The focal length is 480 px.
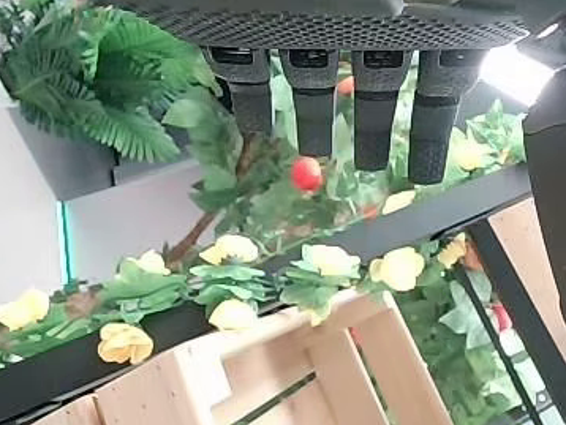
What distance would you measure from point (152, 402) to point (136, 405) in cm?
1.0

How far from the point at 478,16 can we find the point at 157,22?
0.155 feet

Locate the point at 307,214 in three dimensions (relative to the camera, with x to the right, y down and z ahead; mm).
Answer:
(60, 1, 1091)

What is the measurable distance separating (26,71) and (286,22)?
155.3cm

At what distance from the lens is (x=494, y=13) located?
6.3 cm

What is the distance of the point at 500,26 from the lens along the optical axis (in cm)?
6.6

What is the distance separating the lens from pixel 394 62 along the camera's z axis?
0.118 metres

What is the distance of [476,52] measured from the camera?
0.109 meters

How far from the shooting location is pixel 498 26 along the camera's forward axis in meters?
0.066

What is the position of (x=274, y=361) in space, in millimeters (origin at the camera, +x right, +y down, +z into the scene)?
(-7, 165, 550)

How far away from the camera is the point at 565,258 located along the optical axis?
0.082 meters

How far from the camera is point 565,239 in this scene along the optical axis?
79 millimetres

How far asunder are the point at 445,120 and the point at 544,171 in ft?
0.229

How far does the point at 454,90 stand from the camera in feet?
0.424

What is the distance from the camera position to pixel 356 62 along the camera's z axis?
0.124 m

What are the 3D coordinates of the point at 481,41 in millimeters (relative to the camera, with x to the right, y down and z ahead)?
(31, -27, 72)
